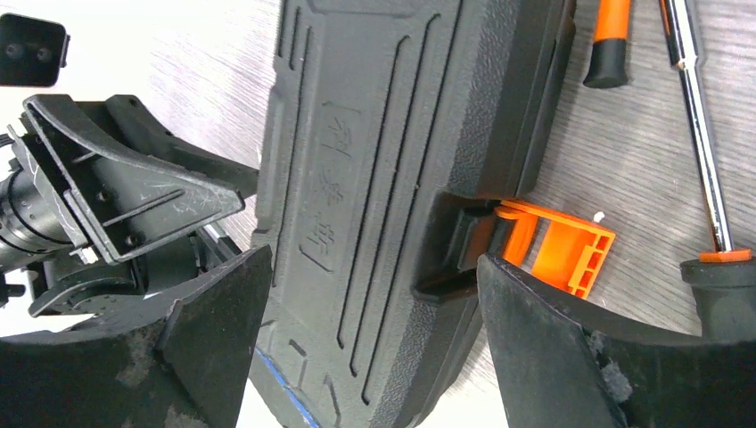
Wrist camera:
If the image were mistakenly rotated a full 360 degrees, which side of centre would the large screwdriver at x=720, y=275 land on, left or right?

right

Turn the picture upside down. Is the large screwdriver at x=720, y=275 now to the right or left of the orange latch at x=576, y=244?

left

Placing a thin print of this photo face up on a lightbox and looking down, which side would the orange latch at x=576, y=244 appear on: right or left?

right

